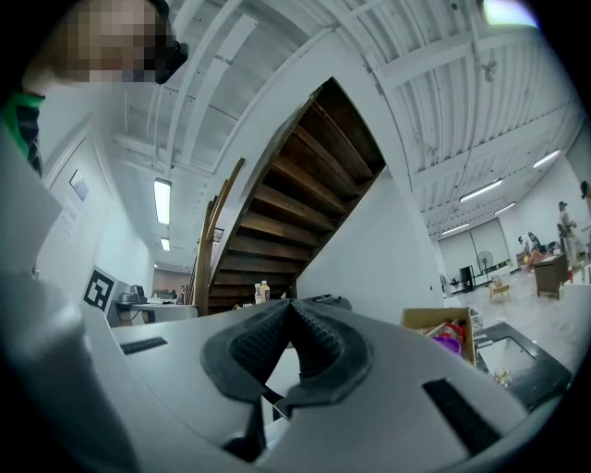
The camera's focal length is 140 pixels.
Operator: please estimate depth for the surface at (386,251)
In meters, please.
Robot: 1.379 m
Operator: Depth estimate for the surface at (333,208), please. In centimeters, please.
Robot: 161.5 cm
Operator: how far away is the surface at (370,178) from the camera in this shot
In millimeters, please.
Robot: 1588 mm
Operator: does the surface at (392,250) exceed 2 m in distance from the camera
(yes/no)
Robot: no
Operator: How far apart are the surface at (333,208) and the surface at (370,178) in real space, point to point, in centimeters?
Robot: 64.6 cm
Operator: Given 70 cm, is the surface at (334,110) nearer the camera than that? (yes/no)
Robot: no
